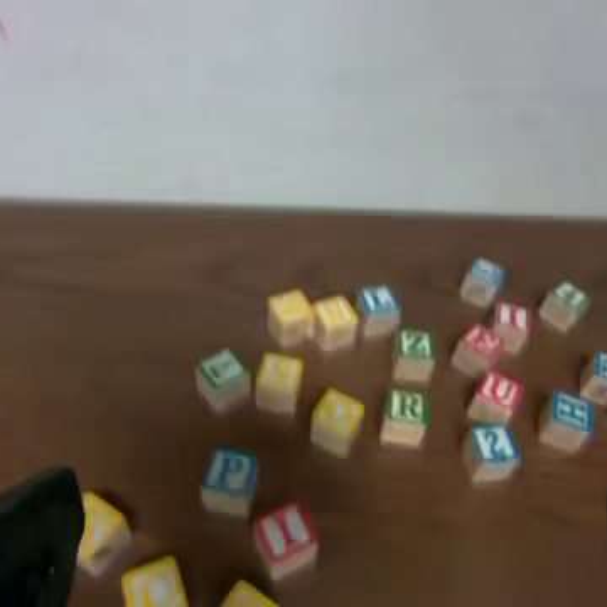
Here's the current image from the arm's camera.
Q: Determine the physical width of the blue block seen at (233, 464). (in centimetres)
A: Approx. 3.0 cm.
Q: Which one is closer to the lens, the blue block seen at (233, 464) or the yellow block seen at (152, 582), in this image?
A: The yellow block.
Q: how far apart the blue block seen at (233, 464) and the yellow block seen at (152, 582)
(in centimetres)
A: Approx. 8.1 cm.
